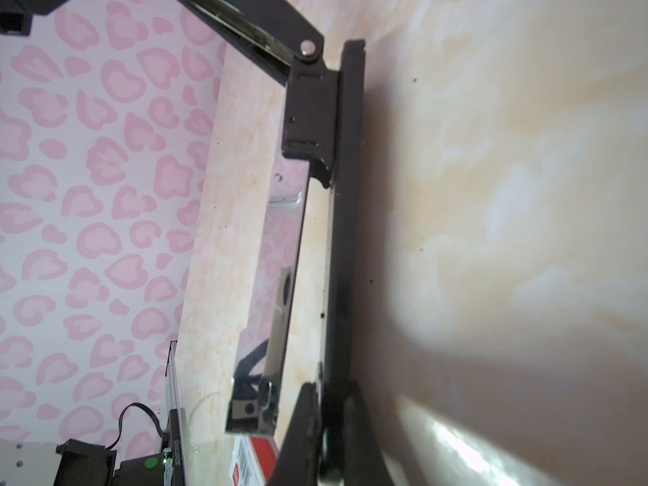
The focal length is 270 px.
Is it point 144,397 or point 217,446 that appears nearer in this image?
point 217,446

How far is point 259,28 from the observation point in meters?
0.103

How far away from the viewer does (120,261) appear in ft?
1.930

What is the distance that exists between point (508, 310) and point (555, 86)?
0.169ft

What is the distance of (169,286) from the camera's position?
2.105 feet

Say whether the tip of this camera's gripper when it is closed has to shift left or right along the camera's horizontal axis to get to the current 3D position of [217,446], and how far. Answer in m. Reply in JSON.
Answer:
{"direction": "left", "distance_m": 0.098}

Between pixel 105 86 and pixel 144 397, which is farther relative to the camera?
pixel 144 397

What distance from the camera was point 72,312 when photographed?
0.561 meters

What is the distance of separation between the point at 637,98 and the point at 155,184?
70.4 cm

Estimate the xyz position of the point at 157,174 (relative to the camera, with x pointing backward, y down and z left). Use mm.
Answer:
(-601, -139, 363)

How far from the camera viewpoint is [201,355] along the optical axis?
362mm

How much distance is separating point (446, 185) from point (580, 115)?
0.033 meters

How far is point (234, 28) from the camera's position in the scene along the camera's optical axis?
11.1 centimetres

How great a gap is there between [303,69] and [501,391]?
116mm

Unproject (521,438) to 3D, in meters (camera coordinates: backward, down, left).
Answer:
(-0.061, 0.042, -0.045)

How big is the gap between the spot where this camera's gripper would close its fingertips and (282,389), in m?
0.076

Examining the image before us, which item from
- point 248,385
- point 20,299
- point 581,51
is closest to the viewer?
point 581,51

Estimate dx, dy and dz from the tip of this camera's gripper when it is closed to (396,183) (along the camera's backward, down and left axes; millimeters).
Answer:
(-10, -72, -27)

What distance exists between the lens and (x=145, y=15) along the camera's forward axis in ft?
1.810

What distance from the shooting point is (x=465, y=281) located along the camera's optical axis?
3.00 inches

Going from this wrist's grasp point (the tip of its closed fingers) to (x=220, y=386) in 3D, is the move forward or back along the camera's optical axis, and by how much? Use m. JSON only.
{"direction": "forward", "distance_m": 0.172}

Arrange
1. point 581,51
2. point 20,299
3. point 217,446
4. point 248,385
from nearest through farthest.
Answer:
point 581,51
point 248,385
point 217,446
point 20,299

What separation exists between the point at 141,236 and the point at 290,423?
25.90 inches

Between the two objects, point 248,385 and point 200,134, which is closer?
point 248,385

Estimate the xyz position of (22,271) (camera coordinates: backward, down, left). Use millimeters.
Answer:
(-516, 49, 563)

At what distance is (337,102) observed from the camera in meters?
0.104

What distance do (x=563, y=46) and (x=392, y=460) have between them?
119mm
